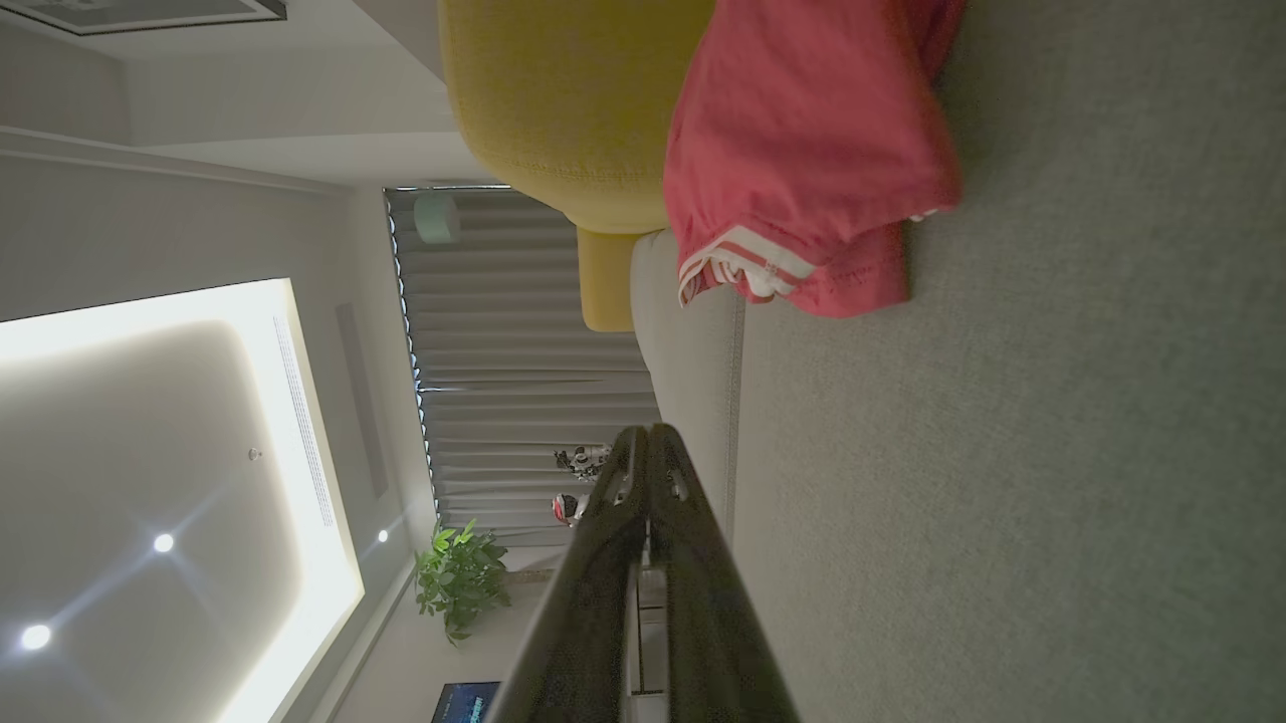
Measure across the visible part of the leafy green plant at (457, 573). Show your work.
Real size ≈ 62.4 cm
Endpoints: (433, 542), (486, 609)
Apparent size = sqrt((486 - 433)^2 + (609 - 542)^2) = 85 px
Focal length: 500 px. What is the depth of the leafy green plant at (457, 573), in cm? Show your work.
Distance from the camera = focal length * real size / apparent size = 500 * 62.4 / 85 = 367.1 cm
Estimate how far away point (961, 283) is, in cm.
16.0
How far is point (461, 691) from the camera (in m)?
2.918
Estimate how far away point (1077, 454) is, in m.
0.125
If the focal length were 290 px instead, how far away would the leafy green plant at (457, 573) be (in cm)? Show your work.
Distance from the camera = focal length * real size / apparent size = 290 * 62.4 / 85 = 212.9 cm
